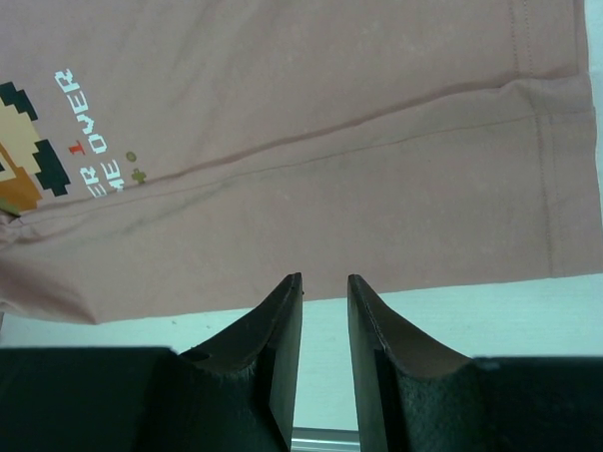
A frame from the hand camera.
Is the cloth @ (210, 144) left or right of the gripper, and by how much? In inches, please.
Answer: Left 2.9 in
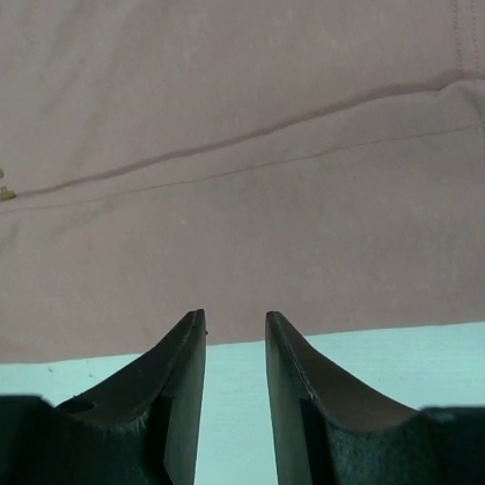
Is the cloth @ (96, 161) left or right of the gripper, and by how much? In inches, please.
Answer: Left 2.9 in
